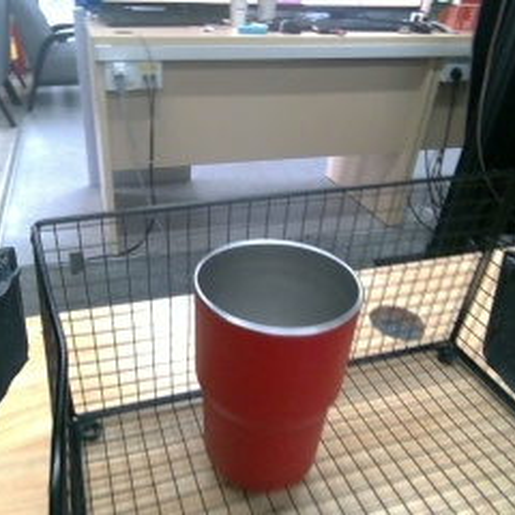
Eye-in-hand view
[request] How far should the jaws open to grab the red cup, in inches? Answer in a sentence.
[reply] The estimated width of the red cup is 3.0 inches.
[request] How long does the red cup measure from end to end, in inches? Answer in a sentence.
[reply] The real-world length of the red cup comes to approximately 5.7 inches.
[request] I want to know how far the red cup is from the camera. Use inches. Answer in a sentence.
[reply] The picture puts the red cup at a depth of 11.1 inches.
